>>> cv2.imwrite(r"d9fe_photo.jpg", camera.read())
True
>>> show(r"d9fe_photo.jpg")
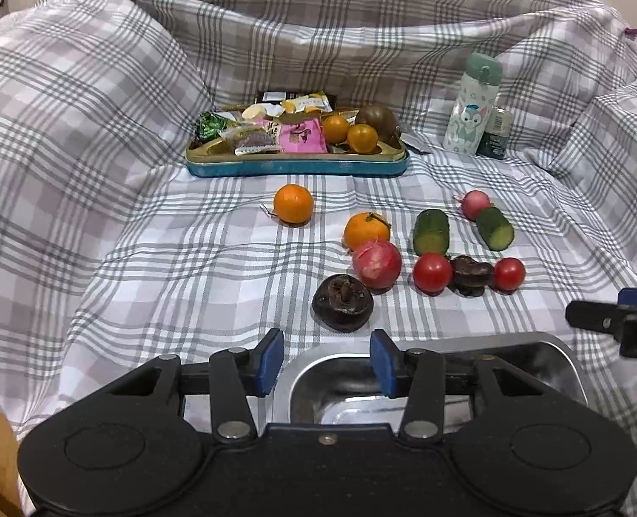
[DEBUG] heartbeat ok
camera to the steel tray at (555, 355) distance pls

Around 20.6cm

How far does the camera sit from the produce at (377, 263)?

Around 24.4cm

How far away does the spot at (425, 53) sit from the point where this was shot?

Around 42.4cm

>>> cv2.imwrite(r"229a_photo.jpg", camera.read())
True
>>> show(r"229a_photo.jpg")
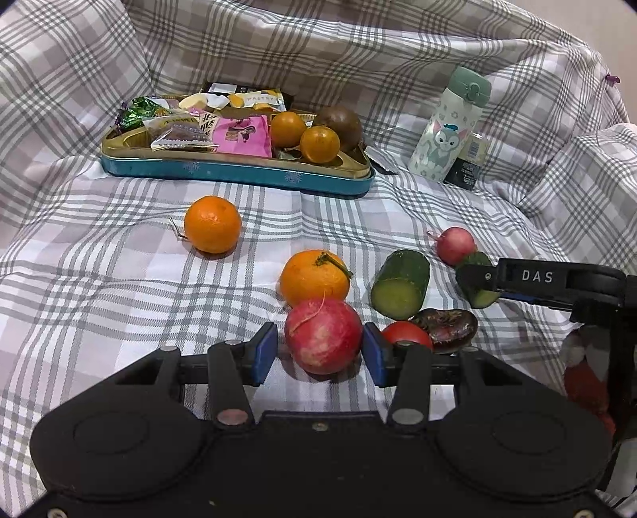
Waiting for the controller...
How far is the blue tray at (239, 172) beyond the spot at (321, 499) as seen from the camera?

Around 22.4cm

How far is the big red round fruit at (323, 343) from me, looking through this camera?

Around 13.6cm

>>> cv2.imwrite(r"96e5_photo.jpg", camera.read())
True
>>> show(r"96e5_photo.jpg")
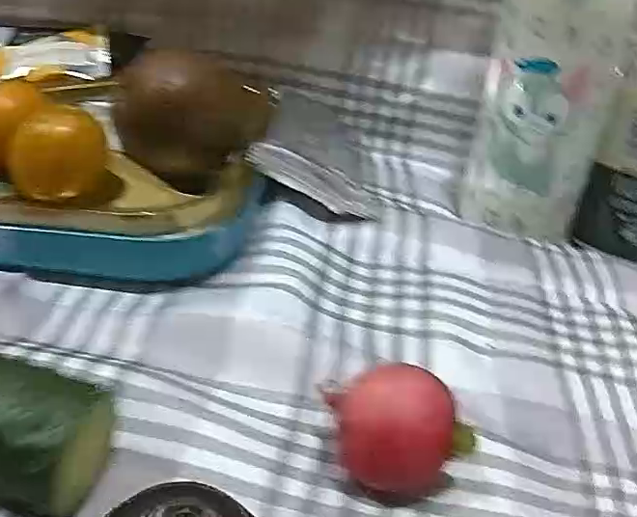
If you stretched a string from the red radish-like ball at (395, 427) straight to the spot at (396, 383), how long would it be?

Around 1.3cm

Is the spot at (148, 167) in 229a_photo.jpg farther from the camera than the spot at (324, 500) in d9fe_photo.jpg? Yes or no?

Yes

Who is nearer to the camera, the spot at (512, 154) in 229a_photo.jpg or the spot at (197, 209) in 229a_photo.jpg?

The spot at (197, 209) in 229a_photo.jpg

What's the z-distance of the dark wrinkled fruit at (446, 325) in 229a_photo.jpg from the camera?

Around 17.2cm

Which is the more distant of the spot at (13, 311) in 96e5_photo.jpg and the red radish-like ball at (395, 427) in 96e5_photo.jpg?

The spot at (13, 311) in 96e5_photo.jpg

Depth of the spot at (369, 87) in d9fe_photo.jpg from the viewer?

Around 50.9cm

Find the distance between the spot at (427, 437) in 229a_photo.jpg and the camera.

Around 5.3cm

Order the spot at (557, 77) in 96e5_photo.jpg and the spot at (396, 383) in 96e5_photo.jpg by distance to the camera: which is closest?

The spot at (396, 383) in 96e5_photo.jpg

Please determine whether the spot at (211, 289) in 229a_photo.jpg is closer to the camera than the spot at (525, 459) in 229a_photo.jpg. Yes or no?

No

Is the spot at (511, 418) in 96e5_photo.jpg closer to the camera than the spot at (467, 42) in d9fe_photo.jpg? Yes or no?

Yes

